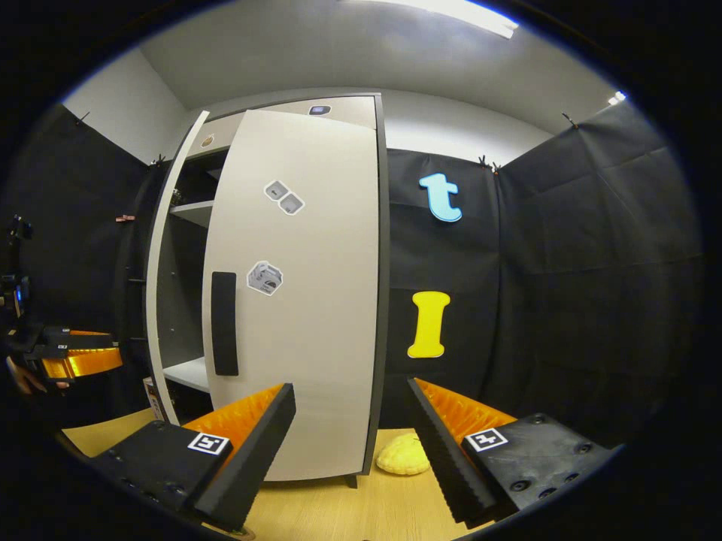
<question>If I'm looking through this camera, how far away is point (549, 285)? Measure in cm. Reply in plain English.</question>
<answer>Maybe 72.9 centimetres.</answer>
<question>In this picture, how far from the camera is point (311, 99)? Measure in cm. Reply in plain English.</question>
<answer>43.0 centimetres from the camera.</answer>
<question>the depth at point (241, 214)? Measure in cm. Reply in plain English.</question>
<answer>Roughly 34.8 centimetres from the viewpoint.</answer>
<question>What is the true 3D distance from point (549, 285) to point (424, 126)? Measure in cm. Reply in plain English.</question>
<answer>Looks like 114.7 centimetres.</answer>
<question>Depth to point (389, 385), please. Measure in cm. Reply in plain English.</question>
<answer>Roughly 91.6 centimetres from the viewpoint.</answer>
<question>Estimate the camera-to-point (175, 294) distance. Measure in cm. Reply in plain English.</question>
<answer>Estimated at 47.4 centimetres.</answer>
